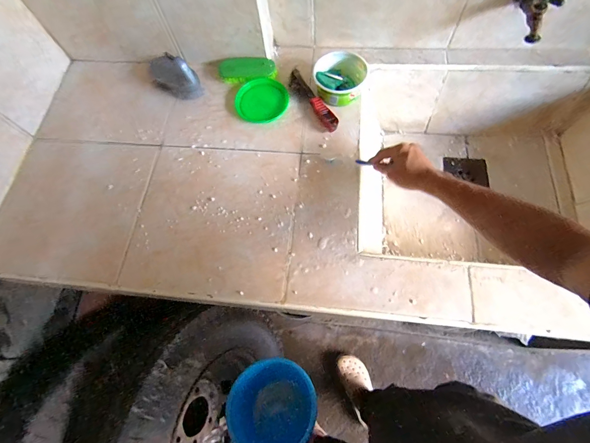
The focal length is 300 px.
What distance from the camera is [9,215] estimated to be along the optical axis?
614 mm

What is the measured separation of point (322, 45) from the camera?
0.741 m

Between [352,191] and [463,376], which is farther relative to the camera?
[463,376]

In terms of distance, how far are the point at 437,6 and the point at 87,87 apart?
77.6 centimetres

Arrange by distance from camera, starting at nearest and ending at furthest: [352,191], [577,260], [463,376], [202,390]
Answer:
[577,260] → [352,191] → [202,390] → [463,376]

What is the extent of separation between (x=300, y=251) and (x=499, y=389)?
123.7cm

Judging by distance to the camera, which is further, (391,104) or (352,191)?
(391,104)

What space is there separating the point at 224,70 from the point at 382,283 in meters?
0.577

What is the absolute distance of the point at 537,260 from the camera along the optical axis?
35.4 cm

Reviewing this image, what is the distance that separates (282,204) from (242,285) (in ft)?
0.555

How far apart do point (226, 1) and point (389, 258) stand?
22.65 inches

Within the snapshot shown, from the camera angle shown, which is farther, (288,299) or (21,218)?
(21,218)

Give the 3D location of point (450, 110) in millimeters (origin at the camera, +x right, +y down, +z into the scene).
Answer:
(403, -288, 787)

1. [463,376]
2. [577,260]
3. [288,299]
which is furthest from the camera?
[463,376]

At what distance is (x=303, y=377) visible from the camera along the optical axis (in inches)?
21.45

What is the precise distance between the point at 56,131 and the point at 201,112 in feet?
1.081

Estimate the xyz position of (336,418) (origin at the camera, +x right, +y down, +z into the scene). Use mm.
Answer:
(161, 766, 1176)

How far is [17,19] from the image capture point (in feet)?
2.047

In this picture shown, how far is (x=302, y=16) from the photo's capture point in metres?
0.668

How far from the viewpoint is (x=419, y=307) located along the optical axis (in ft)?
1.605

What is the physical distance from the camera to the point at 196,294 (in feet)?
1.721

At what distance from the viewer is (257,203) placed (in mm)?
586

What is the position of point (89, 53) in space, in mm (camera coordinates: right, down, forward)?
(-514, -420, 758)
